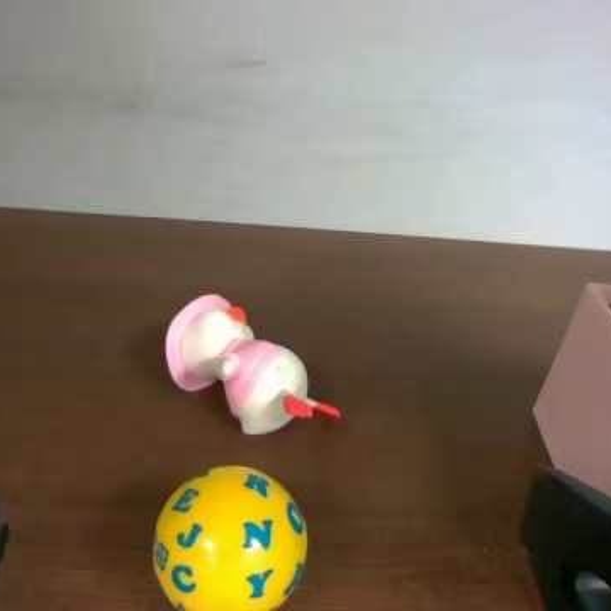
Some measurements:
The distance from the fingertips to the yellow ball is 14 cm.
The lateral offset of the pink toy from the gripper fingertips is 3 cm left.
Measured along the approach axis, the fingertips are short of the pink toy by 23 cm.
